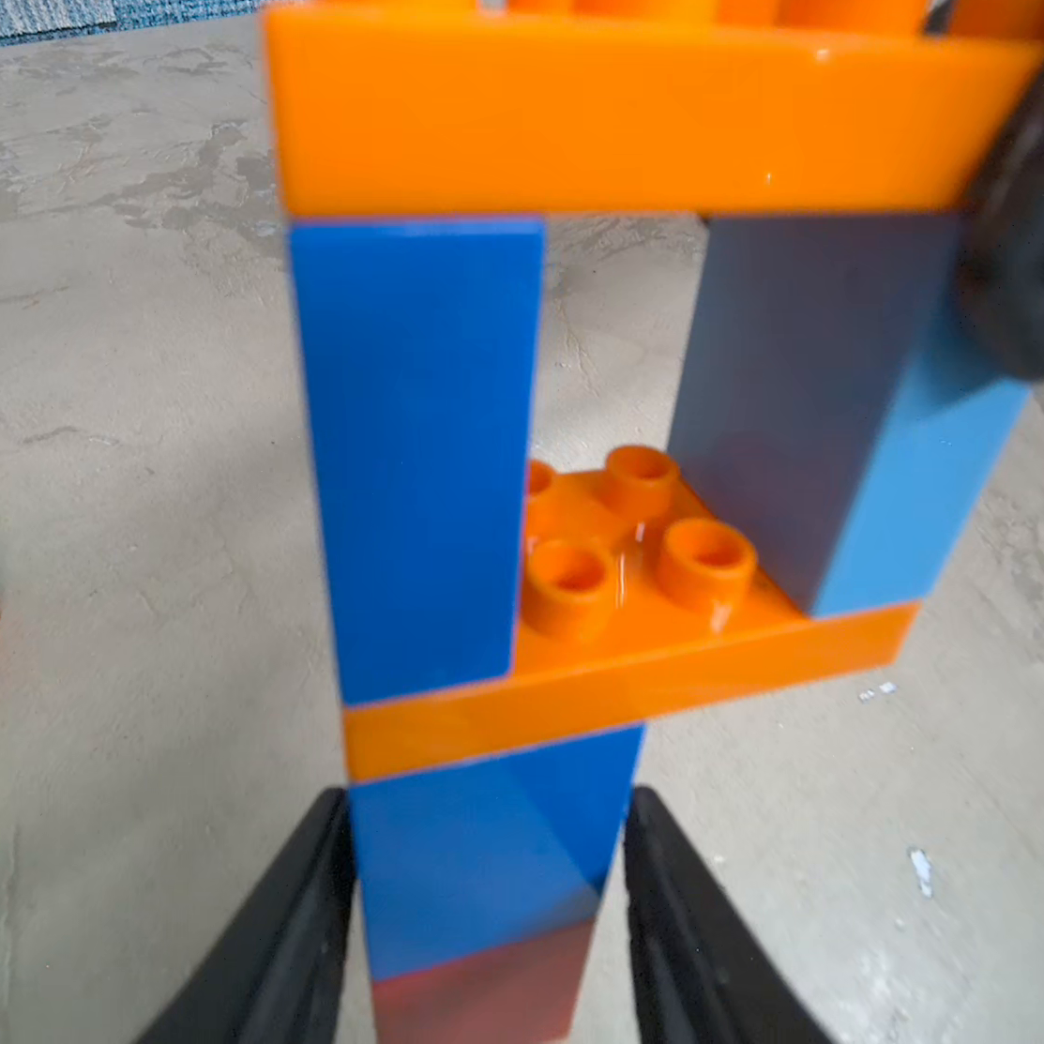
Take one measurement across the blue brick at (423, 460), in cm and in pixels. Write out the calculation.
Actual span ≈ 1.6 cm
Edges: (314, 463), (526, 459)
Span in pixels = √((526 - 314)² + (463 - 459)²) = 212 px
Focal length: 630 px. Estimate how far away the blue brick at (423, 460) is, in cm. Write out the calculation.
Distance from the camera = focal length · actual span / span in pixels = 630 · 1.6 / 212 = 4.8 cm
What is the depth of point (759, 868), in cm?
17.5
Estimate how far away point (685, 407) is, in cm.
8.1
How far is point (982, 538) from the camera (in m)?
0.261
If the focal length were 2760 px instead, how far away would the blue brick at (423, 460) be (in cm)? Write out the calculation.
Distance from the camera = focal length · actual span / span in pixels = 2760 · 1.6 / 212 = 20.8 cm
